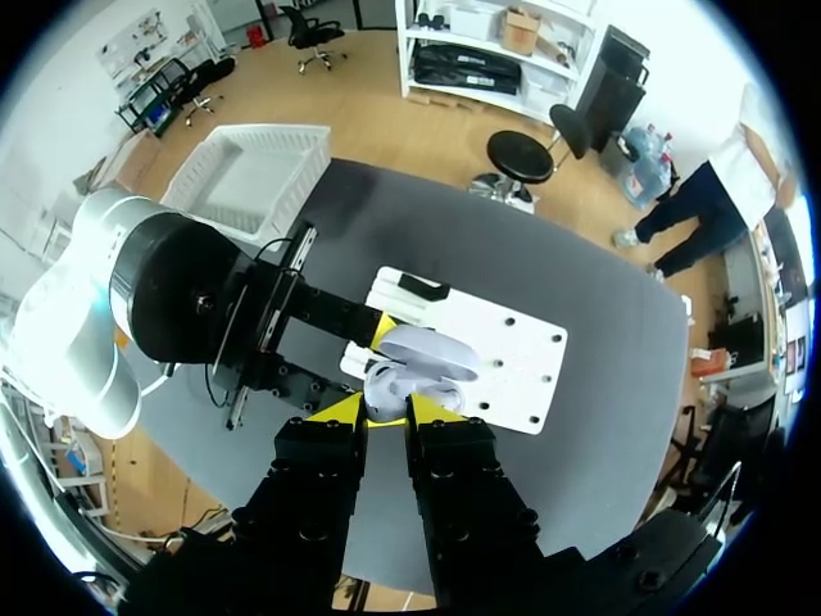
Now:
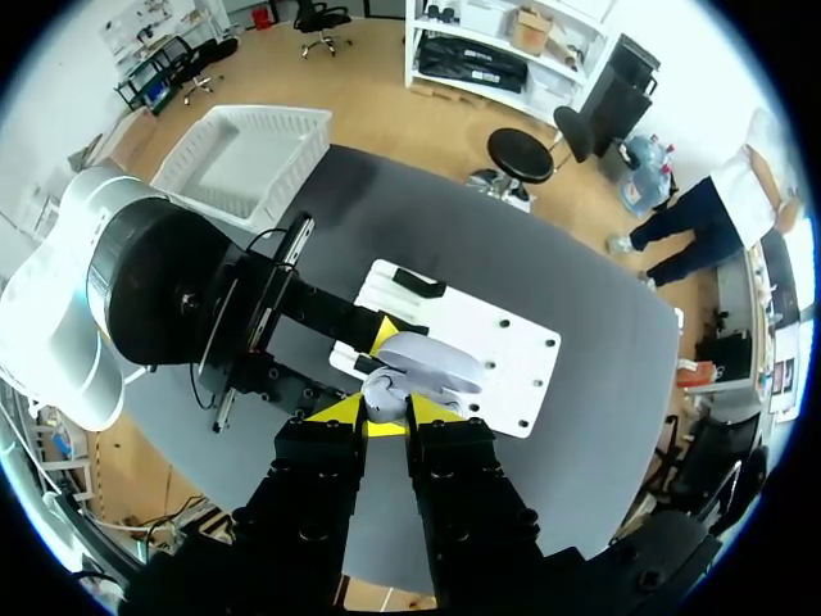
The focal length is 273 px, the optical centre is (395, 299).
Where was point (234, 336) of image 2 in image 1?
[245, 336]
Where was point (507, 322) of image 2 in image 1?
[512, 320]
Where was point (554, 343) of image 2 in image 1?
[561, 338]
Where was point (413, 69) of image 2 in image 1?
[409, 79]
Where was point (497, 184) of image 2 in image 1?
[499, 187]
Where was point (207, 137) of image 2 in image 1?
[211, 158]
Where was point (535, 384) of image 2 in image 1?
[544, 380]
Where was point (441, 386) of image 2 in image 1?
[440, 376]
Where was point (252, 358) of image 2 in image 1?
[262, 357]
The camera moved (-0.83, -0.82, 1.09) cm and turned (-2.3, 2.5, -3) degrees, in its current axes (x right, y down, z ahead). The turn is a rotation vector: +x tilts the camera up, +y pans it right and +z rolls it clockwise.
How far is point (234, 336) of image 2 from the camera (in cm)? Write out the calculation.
In image 1: (245, 336)
Lens distortion: too large to triangulate
Estimated depth ≈ 11.7 cm
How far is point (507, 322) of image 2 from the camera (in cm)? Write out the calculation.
In image 1: (512, 320)
Lens distortion: too large to triangulate
Estimated depth ≈ 34.8 cm
